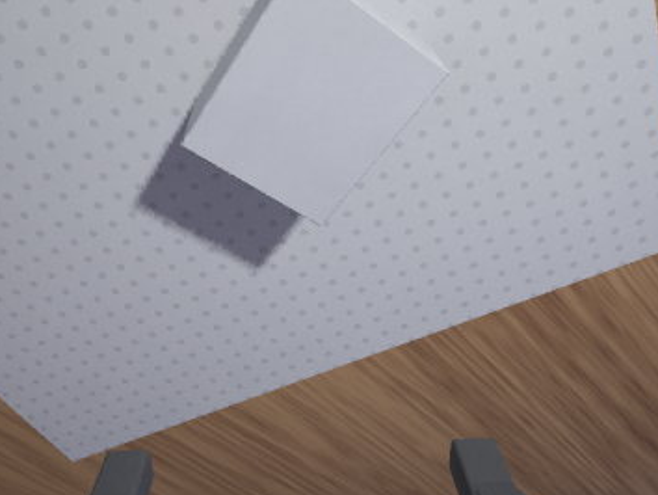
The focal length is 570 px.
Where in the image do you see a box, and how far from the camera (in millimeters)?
(311, 88), 221 millimeters

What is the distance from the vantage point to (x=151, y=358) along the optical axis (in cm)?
36.9

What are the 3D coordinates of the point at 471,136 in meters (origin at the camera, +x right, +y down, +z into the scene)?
(0.072, -0.057, 0.299)

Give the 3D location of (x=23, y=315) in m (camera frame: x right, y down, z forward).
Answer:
(-0.189, 0.042, 0.342)

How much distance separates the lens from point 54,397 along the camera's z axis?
0.383 meters

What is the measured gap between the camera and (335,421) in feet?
1.372

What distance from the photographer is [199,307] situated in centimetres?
34.9

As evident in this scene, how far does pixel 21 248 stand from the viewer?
0.315 m

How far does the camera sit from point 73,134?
28.0 centimetres

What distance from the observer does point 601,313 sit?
377 mm

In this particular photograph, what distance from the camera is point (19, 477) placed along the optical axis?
43.0 centimetres
